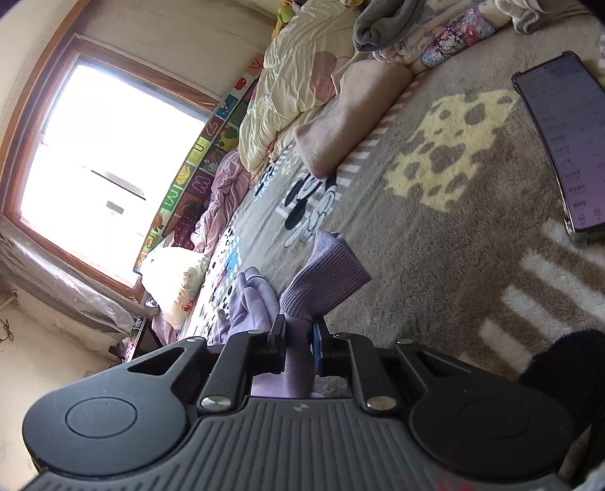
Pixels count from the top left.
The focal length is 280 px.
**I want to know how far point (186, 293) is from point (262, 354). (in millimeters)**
1176 millimeters

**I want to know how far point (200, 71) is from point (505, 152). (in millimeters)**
1863 millimeters

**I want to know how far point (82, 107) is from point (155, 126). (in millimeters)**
653 millimeters

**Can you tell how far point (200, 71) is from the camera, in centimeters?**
144.2 centimeters

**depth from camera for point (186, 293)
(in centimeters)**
115.8 centimeters

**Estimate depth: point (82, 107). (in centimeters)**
135.6 centimeters

